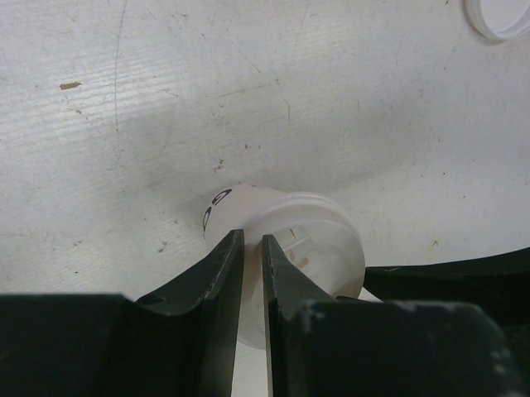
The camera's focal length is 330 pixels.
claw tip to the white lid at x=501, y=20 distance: 33.8 centimeters
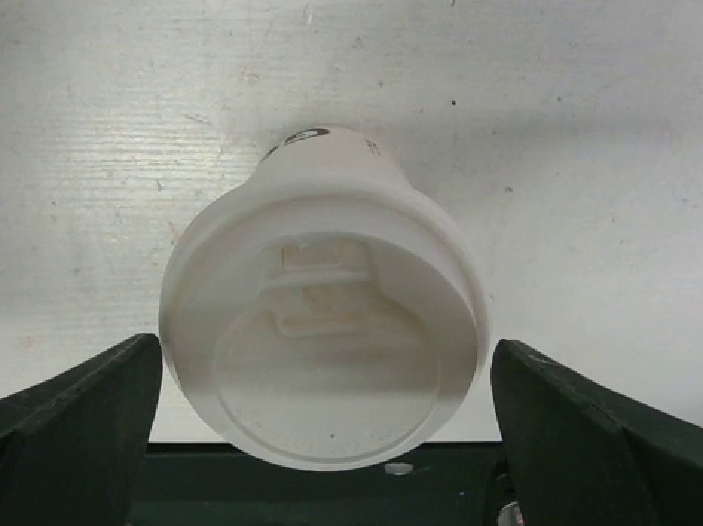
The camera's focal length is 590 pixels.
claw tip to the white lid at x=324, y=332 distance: 1.2 centimeters
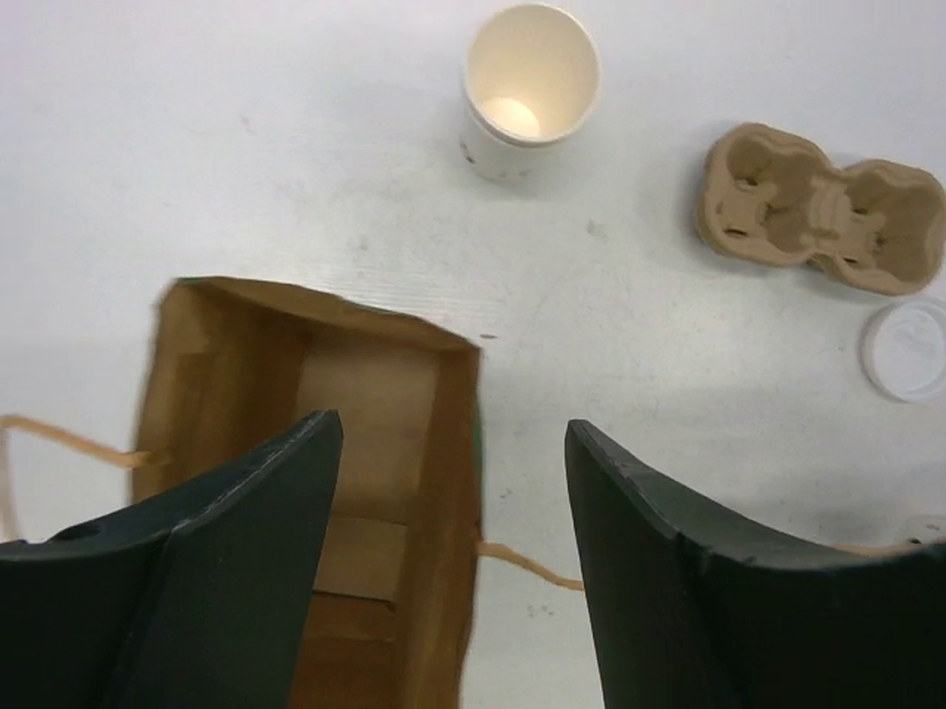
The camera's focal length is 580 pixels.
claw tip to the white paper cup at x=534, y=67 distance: 31.0 centimeters
